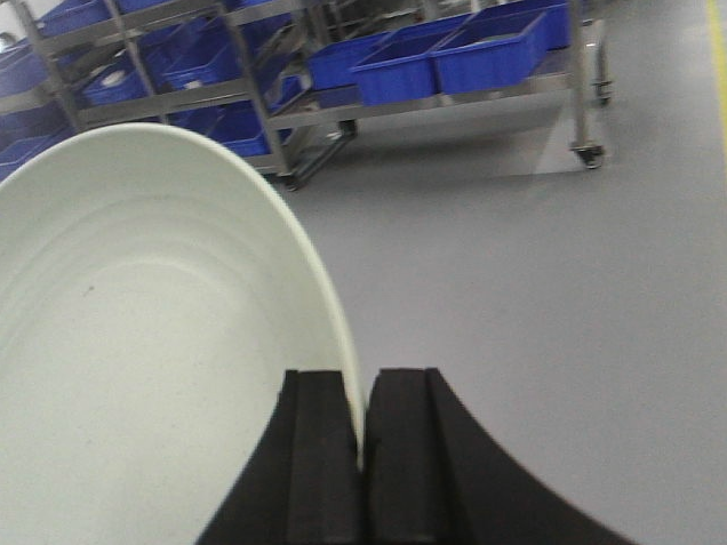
Depth estimate for the spot at pixel (464, 274), please.

186 cm

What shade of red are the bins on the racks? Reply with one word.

Blue

Can you tell how far the point seen at (145, 343) is from the camera?

20 cm

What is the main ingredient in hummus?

Chickpeas.

distance the point seen at (145, 343) and the spot at pixel (30, 194)

6 cm

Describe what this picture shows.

A black gripper holds a pale, round, plate-like object above a grey floor, with bins on metal wheeled racks in the background.

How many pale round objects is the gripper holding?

Just one.

